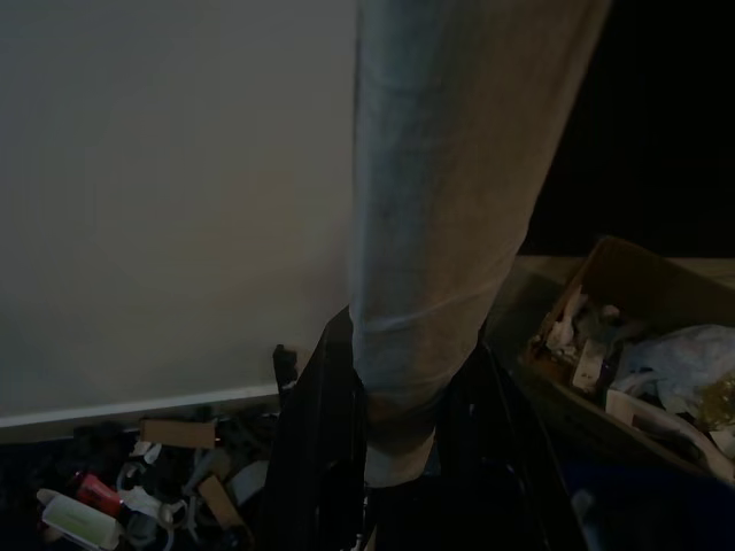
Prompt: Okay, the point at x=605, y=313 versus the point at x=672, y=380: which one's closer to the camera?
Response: the point at x=672, y=380

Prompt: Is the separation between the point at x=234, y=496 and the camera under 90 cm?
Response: yes

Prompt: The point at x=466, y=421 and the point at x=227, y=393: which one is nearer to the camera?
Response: the point at x=466, y=421

